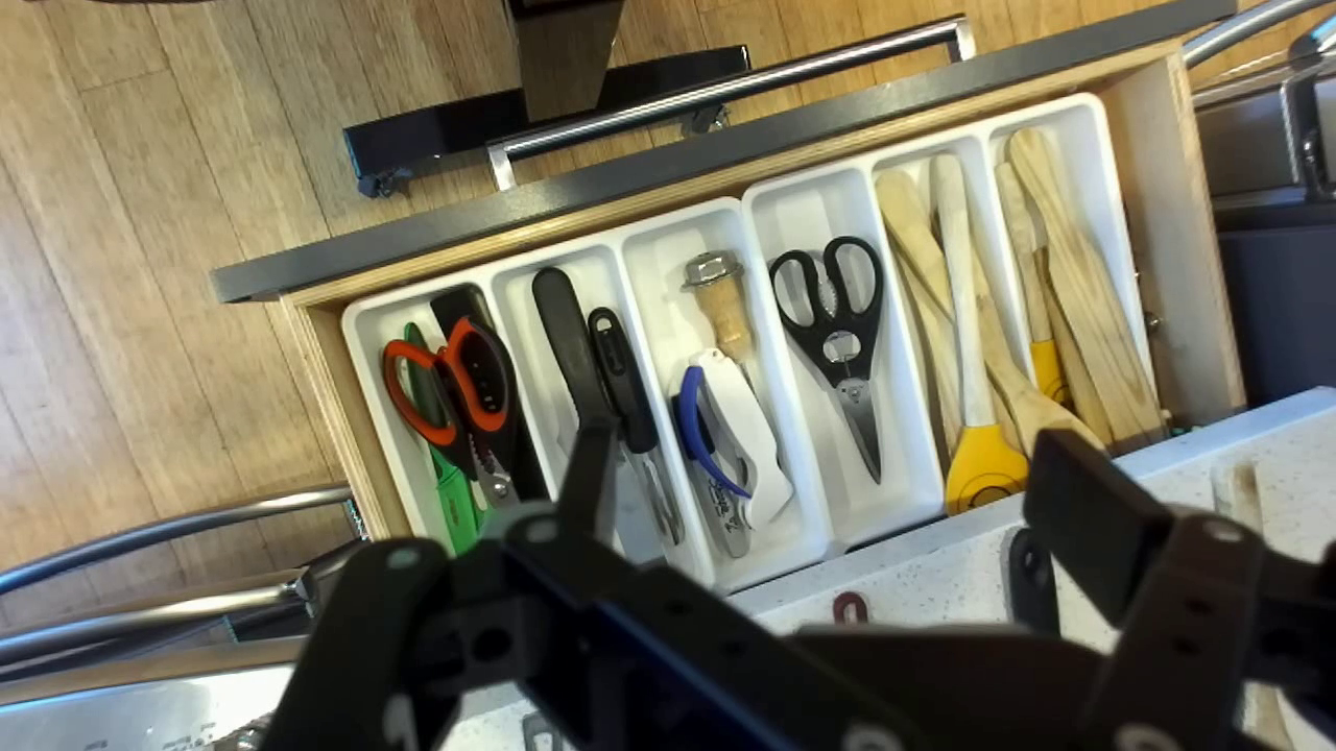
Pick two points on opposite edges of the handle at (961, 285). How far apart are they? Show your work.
True size ≈ 20.4 cm
Endpoints: (944, 155), (981, 426)
Size in the image = √((981 − 944)² + (426 − 155)²) = 274 px
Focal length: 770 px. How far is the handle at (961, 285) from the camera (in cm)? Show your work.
Depth = focal length × true size ÷ size in the image = 770 × 20.4 ÷ 274 = 57.3 cm
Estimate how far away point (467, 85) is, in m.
1.24
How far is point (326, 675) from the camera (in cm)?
8.7
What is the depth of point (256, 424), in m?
1.28
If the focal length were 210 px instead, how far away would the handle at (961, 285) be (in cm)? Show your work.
Depth = focal length × true size ÷ size in the image = 210 × 20.4 ÷ 274 = 15.6 cm
